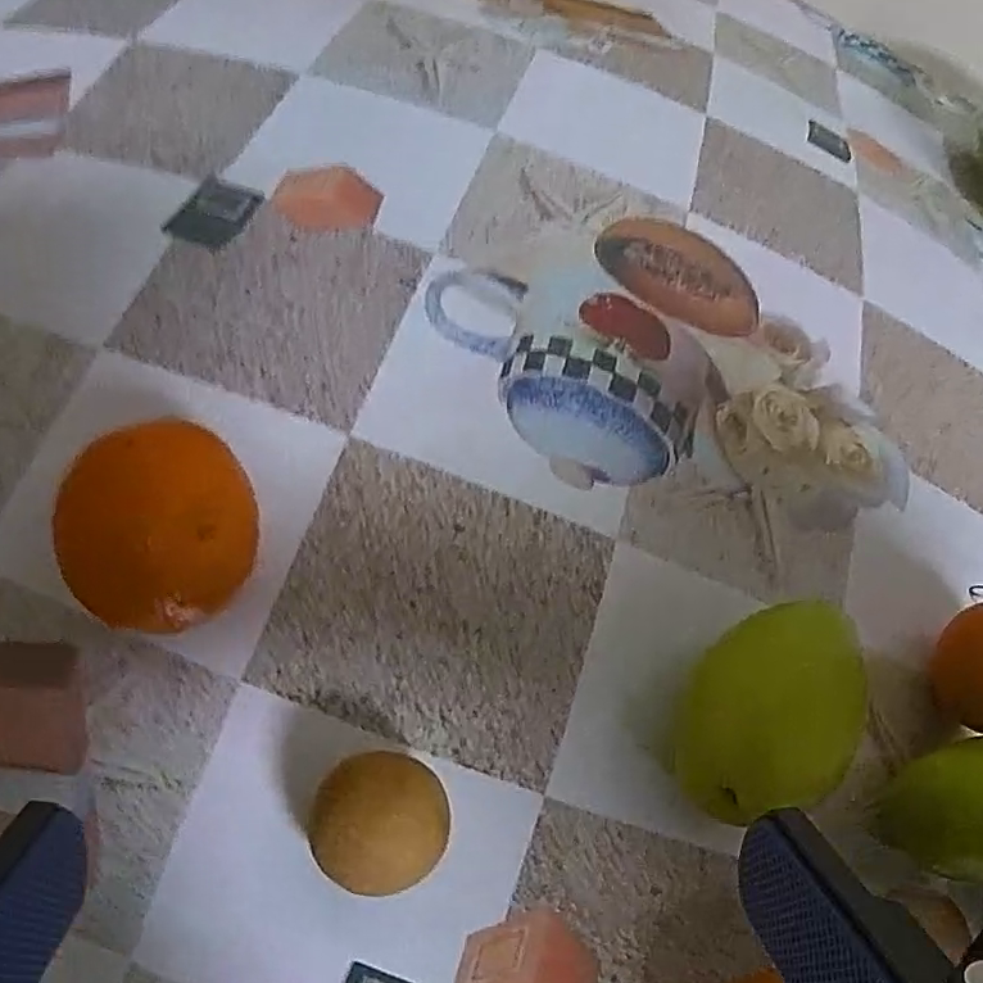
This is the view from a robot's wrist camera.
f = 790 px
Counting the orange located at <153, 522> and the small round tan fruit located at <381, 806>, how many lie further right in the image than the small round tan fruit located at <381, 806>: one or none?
none
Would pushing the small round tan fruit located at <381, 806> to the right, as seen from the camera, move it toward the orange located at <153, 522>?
no
